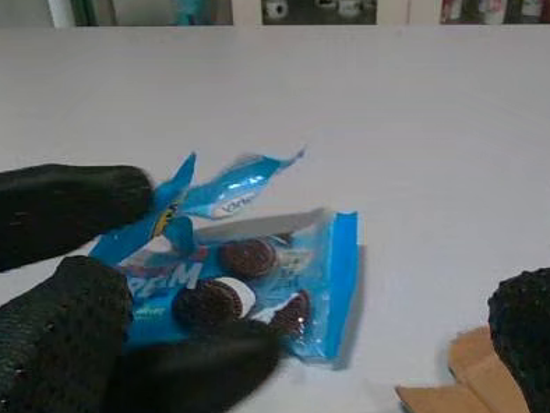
**What's the distance to point (205, 402) from the camera position?**
About 4.4 in from the camera.

**how far away is point (113, 314) from the camera in this shot**
Point (113, 314) sits about 3.6 in away.

**Estimate how far from the lens point (41, 342) is.**
Roughly 2.7 in from the viewpoint.

**Check the photo: how much farther is point (334, 0) than point (352, 324)?**
Roughly 35.3 in farther from the camera.

